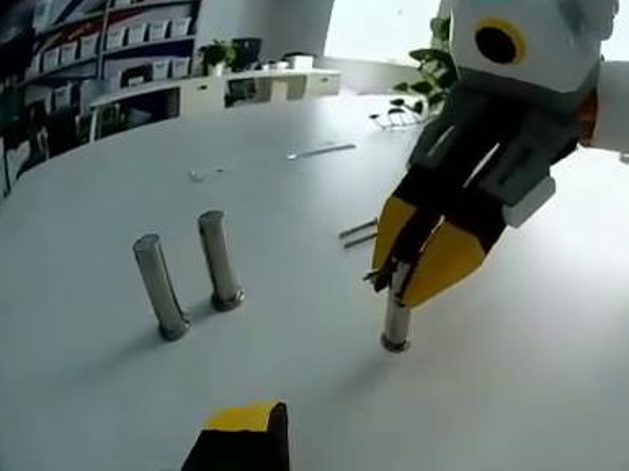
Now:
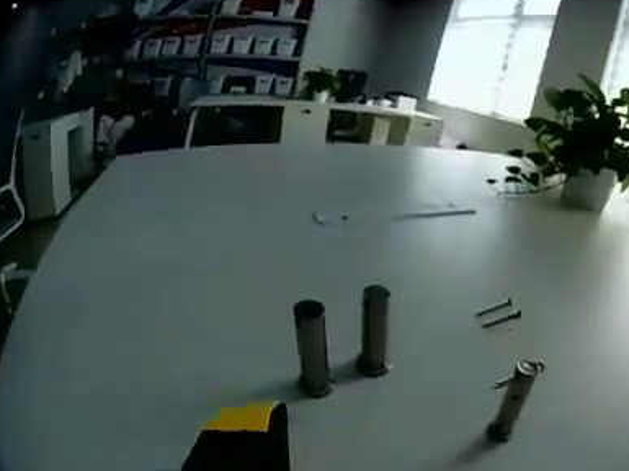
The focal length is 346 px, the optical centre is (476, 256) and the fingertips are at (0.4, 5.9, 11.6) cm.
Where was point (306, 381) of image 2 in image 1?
[162, 326]
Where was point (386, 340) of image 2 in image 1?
[228, 265]
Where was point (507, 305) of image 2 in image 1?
[373, 223]
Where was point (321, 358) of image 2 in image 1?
[167, 294]
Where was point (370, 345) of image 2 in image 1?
[215, 275]
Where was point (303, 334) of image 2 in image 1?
[144, 269]
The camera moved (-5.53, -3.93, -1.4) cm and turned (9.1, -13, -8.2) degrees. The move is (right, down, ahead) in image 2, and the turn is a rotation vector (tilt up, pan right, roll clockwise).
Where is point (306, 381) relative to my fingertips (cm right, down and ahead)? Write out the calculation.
Match in image 1: (162, 326)
Lens distortion: too large to triangulate
Estimated depth ≈ 19.6 cm
Right of the camera ≈ -11.2 cm
Down from the camera ≈ 8.2 cm
From the fingertips = (right, down, depth) − fingertips = (-11.2, 8.2, 19.6) − (0.4, 5.9, 11.6) = (-11.6, 2.3, 8.0) cm
Would closing now pinch that exact spot? no
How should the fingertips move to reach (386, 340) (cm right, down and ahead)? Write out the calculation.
Match in image 1: (228, 265)
Lens distortion: too large to triangulate
Estimated depth ≈ 22.9 cm
Right of the camera ≈ -6.3 cm
Down from the camera ≈ 5.9 cm
From the fingertips = (right, down, depth) − fingertips = (-6.3, 5.9, 22.9) − (0.4, 5.9, 11.6) = (-6.7, 0.0, 11.3) cm
Would closing now pinch that exact spot? no
